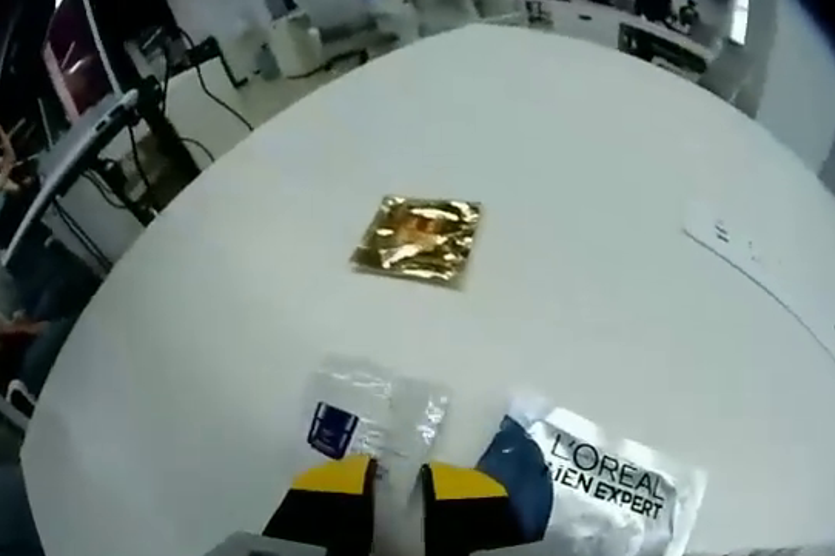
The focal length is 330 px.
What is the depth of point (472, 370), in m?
0.142
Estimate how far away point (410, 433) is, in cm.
13.3
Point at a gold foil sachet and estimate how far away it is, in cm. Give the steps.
Pixel: (419, 237)
Opposite edges: (366, 229), (472, 244)
Size in pixels = sqrt((472 - 366)^2 + (244 - 229)^2) = 107 px
Actual size: about 6.5 cm
Depth = focal length * actual size / size in pixels = 330 * 6.5 / 107 = 20.0 cm
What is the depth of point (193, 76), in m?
1.068
